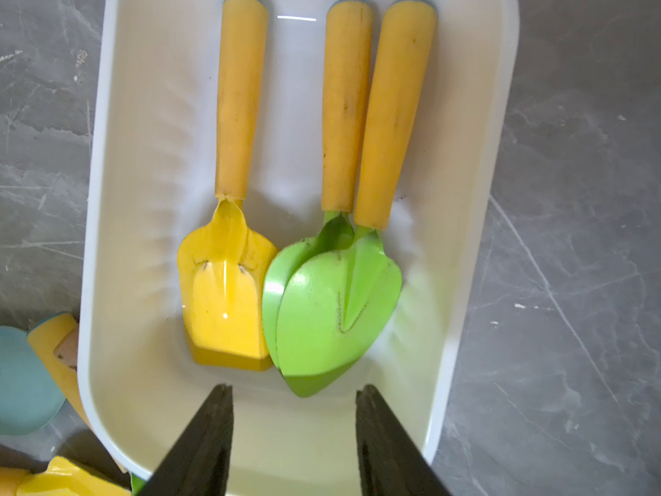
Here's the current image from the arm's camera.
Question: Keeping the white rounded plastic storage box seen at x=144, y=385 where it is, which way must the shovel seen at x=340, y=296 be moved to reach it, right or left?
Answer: Left.

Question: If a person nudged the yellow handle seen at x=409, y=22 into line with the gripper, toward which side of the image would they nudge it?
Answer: Left.

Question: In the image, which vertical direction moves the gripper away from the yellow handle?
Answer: Down.

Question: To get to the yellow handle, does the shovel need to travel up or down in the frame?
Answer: Up.

